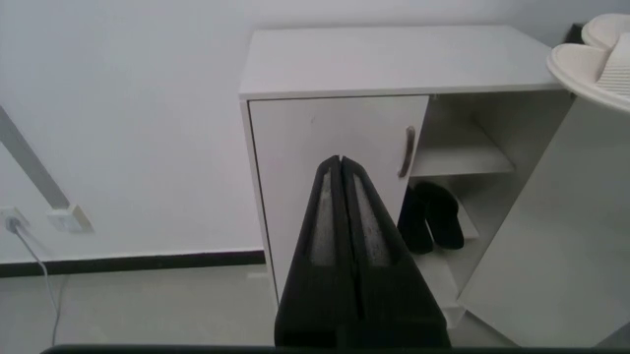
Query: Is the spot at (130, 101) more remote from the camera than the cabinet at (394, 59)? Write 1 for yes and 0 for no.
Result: 1
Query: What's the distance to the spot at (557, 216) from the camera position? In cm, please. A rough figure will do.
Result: 57
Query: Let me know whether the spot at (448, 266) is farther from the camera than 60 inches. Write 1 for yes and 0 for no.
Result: 0
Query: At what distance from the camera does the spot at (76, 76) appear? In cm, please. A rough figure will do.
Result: 65
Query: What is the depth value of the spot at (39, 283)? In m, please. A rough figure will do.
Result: 1.03
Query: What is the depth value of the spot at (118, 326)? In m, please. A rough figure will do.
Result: 0.95
